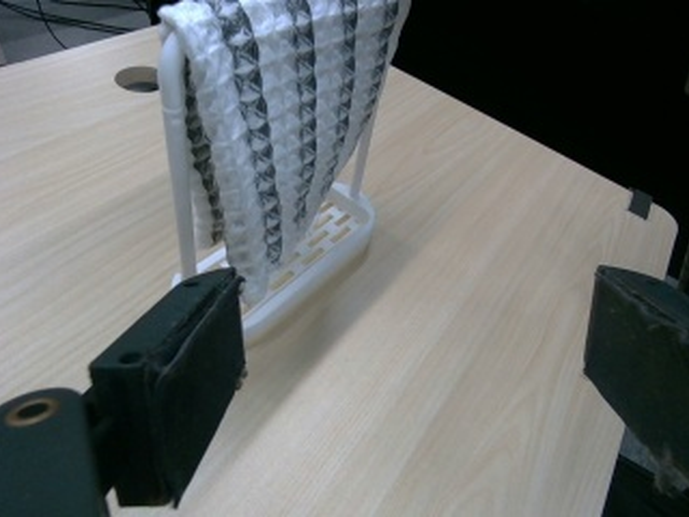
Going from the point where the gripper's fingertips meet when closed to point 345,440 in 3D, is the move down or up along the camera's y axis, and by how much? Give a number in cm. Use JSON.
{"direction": "down", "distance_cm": 9.7}

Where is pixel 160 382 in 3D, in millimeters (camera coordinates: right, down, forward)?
(-25, 17, 65)

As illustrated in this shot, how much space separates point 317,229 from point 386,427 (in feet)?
0.507

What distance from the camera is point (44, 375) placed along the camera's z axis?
0.270 metres

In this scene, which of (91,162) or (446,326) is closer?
(446,326)

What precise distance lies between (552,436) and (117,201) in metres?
0.350

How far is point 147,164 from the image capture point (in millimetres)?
396

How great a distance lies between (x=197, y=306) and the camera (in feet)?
0.257

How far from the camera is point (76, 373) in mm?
274

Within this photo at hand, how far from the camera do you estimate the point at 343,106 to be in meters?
0.244

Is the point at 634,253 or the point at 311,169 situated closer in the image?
the point at 311,169

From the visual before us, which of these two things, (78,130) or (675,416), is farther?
(78,130)

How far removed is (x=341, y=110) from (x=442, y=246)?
0.178 meters

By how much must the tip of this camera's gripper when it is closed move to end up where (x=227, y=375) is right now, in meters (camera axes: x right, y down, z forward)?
(-0.039, 0.014, -0.027)

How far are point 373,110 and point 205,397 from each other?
0.251 m

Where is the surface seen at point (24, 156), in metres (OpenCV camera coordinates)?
(-0.248, -0.080, 0.381)

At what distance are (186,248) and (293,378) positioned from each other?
10.6 centimetres

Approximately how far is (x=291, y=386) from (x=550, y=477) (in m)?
0.165

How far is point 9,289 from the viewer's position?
303mm

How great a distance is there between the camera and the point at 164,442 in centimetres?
6.7

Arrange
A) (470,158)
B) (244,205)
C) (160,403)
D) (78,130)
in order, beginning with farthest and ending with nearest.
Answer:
(470,158)
(78,130)
(244,205)
(160,403)

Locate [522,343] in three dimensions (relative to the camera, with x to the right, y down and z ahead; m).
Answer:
(0.130, 0.062, 0.333)

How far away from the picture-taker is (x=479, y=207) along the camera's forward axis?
1.403 feet

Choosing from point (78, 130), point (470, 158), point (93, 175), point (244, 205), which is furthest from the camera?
point (470, 158)

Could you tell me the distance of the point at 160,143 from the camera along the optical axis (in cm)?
41.6

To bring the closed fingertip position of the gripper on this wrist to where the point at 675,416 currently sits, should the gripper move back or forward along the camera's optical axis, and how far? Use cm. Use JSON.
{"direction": "back", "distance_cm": 4.5}

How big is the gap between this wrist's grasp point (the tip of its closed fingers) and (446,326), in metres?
0.231
